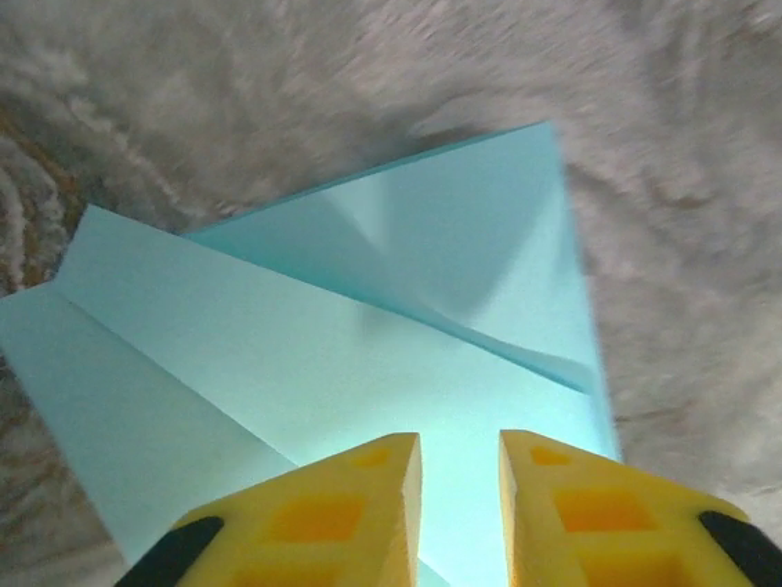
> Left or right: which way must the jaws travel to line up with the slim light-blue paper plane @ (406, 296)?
Left, judging by the image.
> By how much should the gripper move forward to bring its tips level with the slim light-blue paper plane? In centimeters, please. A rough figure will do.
The slim light-blue paper plane: 3 cm.
